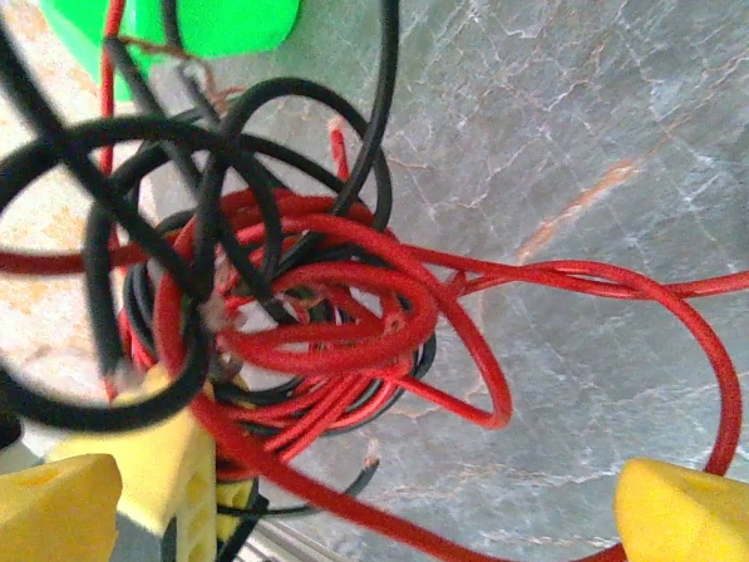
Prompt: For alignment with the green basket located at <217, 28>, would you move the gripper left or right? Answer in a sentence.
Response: To bring the tool in line with the green basket located at <217, 28>, nudge it left.

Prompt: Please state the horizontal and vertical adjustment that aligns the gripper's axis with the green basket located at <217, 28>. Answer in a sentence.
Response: In the gripper's frame, pointing the fingers straight at the green basket located at <217, 28> calls for a shift of 7.6 centimetres left and 8.7 centimetres up.

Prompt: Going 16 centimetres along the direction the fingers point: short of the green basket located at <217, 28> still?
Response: Yes.

